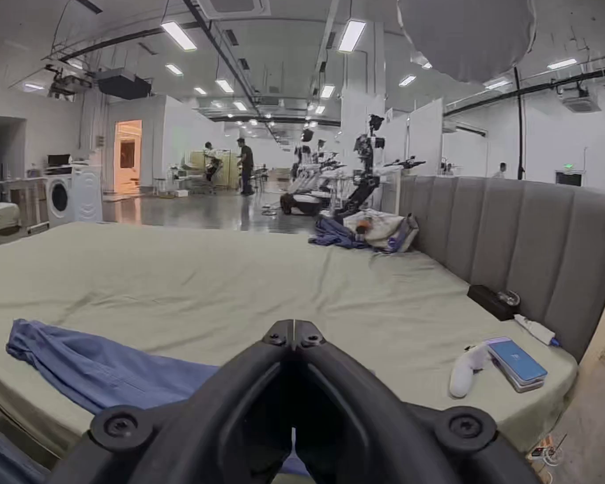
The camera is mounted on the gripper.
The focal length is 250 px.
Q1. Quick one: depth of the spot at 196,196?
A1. 606 centimeters.

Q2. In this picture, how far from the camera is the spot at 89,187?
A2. 234 centimeters.

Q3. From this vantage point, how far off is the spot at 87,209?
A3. 234 centimeters.

